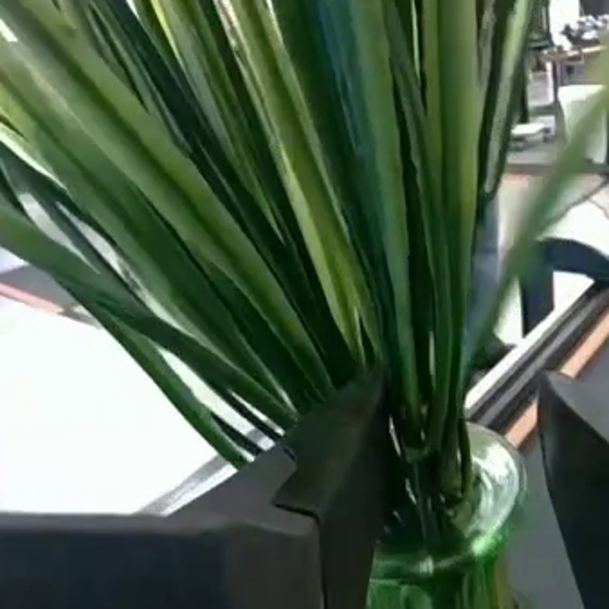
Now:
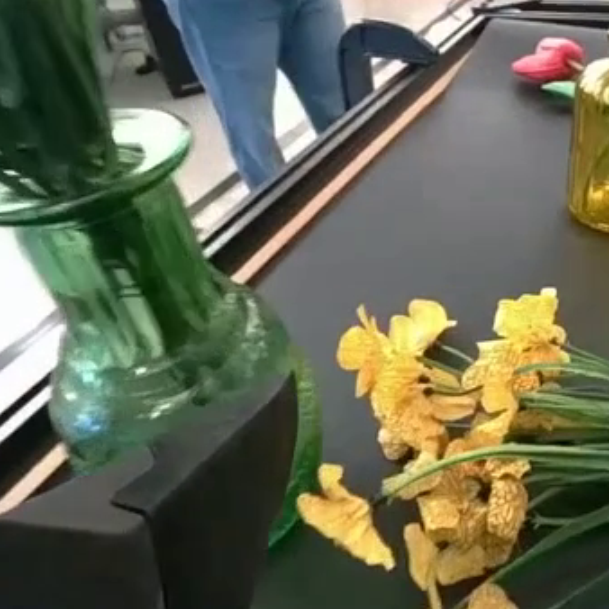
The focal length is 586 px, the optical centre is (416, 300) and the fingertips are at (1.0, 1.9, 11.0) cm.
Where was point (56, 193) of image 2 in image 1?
[421, 539]
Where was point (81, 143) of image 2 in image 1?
[453, 470]
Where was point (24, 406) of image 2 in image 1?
out of view
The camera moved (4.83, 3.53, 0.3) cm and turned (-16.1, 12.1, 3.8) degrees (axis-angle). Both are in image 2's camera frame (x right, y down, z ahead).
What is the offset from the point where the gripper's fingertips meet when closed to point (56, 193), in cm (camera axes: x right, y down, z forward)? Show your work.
Match in image 1: (421, 539)
Lens distortion: small
With the camera's turn undone = (421, 539) rotated by (16.1, -12.1, -3.8) degrees = (309, 368)
Parallax in x = 309 - 56 = 253 px
Pixels from centre = 309 - 416 = -107 px
Depth = (focal length * move right - pixels from centre * move ahead) / parallax = (586 * 4.83 - (-107) * 0.3) / 253 = (2830.38 - (-32.1)) / 253 = 2862.48 / 253 = 11.3 cm
Right of the camera = (x - centre x) * depth / focal length = (56 - 416) * 11.3 / 586 = -6.9 cm
Down from the camera = (y - centre y) * depth / focal length = (193 - 300) * 11.3 / 586 = -2.1 cm
Offset = (right, down, depth) - fingertips = (-6.9, -2.1, 11.3) - (1.0, 1.9, 11.0) = (-7.9, -4.0, 0.3) cm
If I closed now, would that point be between the fingertips? no
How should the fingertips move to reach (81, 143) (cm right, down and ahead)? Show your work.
Match in image 1: (453, 470)
Lens distortion: small
With the camera's turn undone = (453, 470) rotated by (16.1, -12.1, -3.8) degrees = (334, 302)
Parallax in x = 334 - 81 = 253 px
Pixels from centre = 334 - 416 = -82 px
Depth = (focal length * move right - pixels from centre * move ahead) / parallax = (586 * 4.83 - (-82) * 0.3) / 253 = (2830.38 - (-24.6)) / 253 = 2854.98 / 253 = 11.3 cm
Right of the camera = (x - centre x) * depth / focal length = (81 - 416) * 11.3 / 586 = -6.5 cm
Down from the camera = (y - centre y) * depth / focal length = (143 - 300) * 11.3 / 586 = -3.0 cm
Offset = (right, down, depth) - fingertips = (-6.5, -3.0, 11.3) - (1.0, 1.9, 11.0) = (-7.5, -4.9, 0.3) cm
If I closed now, would that point be between the fingertips? no
